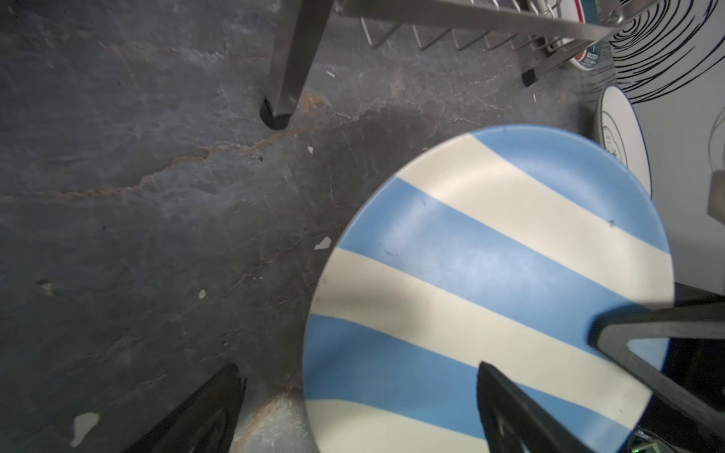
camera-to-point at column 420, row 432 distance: 0.119 m.
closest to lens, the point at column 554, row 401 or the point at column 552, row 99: The point at column 554, row 401.
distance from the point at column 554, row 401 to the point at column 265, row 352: 0.158 m.
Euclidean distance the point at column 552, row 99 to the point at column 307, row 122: 0.347 m.
